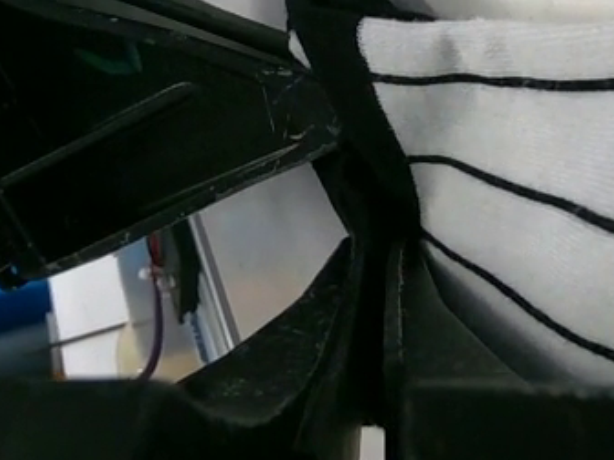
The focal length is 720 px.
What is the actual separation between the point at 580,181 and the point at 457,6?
0.044 m

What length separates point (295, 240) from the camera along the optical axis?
0.241m

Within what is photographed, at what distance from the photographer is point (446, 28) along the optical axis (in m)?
0.110

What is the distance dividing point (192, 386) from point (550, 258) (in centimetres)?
5.3

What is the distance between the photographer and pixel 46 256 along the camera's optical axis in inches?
6.73

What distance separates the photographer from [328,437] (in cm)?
8.1

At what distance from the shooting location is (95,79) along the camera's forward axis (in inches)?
6.32

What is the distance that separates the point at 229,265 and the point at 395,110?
23.4 centimetres

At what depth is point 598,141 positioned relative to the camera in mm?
88

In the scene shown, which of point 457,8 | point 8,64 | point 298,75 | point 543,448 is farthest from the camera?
point 8,64

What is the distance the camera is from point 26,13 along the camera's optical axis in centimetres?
15.9

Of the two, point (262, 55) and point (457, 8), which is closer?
point (457, 8)

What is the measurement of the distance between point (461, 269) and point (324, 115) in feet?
0.140

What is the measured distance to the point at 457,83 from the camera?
0.370ft

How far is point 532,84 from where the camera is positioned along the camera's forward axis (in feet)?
0.320

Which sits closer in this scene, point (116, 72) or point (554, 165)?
point (554, 165)

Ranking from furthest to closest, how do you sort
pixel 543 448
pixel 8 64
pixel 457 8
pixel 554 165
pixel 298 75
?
pixel 8 64 > pixel 298 75 > pixel 457 8 > pixel 554 165 > pixel 543 448

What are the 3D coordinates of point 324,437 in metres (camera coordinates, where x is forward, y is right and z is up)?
(0.077, 0.002, -0.021)

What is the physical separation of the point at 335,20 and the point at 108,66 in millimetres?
55

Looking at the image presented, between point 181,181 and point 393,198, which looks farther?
point 181,181

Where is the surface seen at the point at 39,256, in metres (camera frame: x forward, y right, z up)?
(0.170, -0.059, -0.005)

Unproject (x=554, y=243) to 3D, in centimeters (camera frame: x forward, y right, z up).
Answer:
(10.1, 3.6, -0.2)
